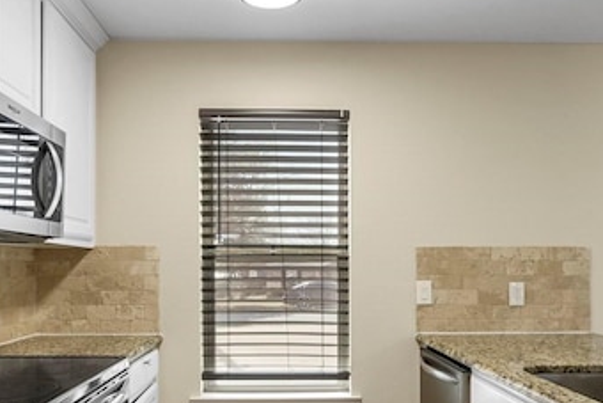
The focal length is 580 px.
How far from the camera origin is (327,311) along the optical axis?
288 cm

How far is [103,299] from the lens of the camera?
2.83m

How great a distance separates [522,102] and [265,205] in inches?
54.8

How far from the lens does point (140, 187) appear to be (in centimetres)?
290

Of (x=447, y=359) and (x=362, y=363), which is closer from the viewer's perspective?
(x=447, y=359)

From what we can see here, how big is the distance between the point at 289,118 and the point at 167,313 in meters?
1.14

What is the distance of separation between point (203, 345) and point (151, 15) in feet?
5.07

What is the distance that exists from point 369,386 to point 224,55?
1.79 meters

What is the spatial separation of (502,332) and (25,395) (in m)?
2.21

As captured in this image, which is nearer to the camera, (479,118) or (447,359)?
(447,359)

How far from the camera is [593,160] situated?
3.00 m

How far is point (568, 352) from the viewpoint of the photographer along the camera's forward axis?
228 cm

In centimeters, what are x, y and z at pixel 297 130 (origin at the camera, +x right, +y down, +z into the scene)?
(-2, -34, 295)

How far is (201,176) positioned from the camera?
2.92m

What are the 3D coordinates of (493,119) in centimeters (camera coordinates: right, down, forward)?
(96, -40, 301)

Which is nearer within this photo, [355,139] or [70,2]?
[70,2]

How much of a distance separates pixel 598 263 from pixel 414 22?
150 cm

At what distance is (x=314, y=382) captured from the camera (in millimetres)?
2834

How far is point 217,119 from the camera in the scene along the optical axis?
2936mm

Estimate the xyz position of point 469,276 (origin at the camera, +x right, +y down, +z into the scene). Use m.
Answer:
(0.84, 0.38, 2.90)

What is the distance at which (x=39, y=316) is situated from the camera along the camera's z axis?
281 cm
